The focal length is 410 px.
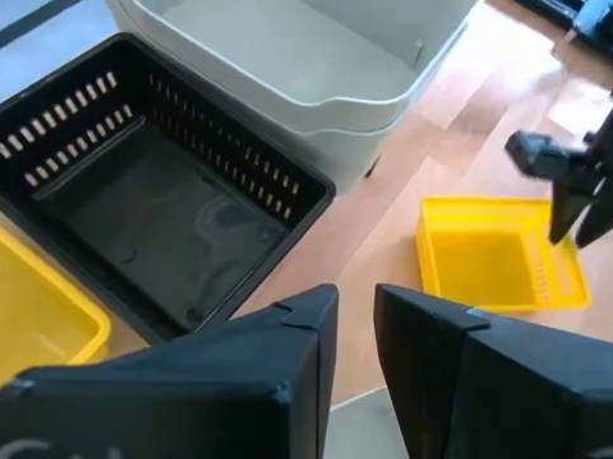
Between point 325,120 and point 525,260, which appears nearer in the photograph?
point 325,120

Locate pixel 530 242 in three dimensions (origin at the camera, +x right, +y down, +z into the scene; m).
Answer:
(0.261, 0.016, 0.471)

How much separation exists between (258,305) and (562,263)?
330mm

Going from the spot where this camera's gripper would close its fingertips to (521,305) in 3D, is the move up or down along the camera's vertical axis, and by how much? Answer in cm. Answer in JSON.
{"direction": "down", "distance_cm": 6.2}

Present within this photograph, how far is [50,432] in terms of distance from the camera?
36 mm

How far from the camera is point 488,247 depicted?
46.1 cm

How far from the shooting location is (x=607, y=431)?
35 mm

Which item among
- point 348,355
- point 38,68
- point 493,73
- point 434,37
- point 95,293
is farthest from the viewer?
point 38,68

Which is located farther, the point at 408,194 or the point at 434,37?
the point at 408,194

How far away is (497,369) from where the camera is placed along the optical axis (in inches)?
1.97

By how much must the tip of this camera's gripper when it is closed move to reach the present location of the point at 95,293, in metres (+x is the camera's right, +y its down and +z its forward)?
(-0.107, 0.009, 0.076)

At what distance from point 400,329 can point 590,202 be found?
1.223 feet

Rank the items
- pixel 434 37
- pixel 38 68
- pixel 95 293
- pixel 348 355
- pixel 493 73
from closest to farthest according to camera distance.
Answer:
pixel 95 293 → pixel 434 37 → pixel 348 355 → pixel 493 73 → pixel 38 68

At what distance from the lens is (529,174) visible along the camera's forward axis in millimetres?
352

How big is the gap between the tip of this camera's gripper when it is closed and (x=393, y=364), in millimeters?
24

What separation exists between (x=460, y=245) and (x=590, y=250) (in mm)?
172

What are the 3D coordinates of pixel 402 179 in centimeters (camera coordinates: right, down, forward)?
(11.5, -6.0, 49.0)

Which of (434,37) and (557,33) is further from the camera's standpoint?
(557,33)

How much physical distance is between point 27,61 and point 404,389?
172.2cm

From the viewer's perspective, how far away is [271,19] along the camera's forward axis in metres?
0.313

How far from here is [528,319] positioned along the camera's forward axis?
43.2 cm

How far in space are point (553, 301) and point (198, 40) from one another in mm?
418

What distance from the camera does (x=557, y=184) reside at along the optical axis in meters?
0.364

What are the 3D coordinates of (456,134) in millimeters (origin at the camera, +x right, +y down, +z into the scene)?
(196, -124, 534)

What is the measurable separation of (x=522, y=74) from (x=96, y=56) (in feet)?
1.954

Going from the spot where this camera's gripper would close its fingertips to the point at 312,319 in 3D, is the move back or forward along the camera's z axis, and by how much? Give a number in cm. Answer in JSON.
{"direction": "back", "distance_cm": 4.2}

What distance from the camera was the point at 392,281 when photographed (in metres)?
0.428
